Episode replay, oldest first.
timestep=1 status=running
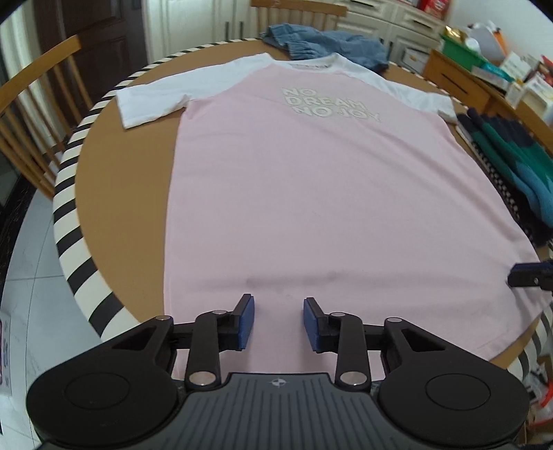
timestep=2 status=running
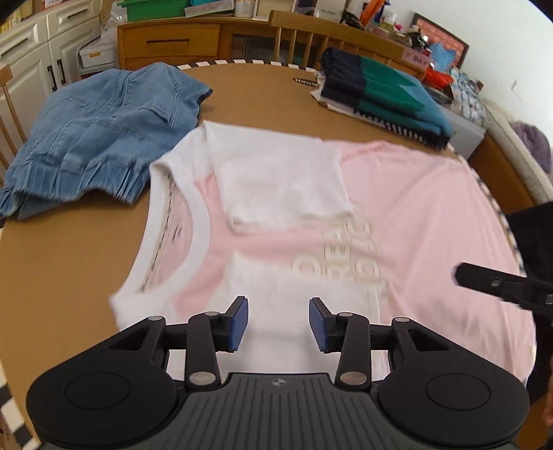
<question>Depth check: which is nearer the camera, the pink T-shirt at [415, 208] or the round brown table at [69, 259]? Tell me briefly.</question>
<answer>The round brown table is in front.</answer>
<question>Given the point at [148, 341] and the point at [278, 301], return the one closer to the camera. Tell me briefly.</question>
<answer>It looks like the point at [148, 341] is nearer.</answer>
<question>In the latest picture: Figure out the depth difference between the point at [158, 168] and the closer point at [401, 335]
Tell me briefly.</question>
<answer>Looks like 6.8 inches.</answer>
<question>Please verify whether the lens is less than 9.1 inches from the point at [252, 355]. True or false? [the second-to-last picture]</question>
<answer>True</answer>
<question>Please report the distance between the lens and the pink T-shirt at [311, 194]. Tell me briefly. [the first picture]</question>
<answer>It's 9.3 inches away.</answer>
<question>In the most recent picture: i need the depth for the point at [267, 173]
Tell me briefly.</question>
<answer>Approximately 11.7 inches.</answer>
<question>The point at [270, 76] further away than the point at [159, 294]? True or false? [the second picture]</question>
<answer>True</answer>
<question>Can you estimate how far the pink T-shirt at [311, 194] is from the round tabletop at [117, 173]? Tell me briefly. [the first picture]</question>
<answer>I get 7.9 inches.</answer>
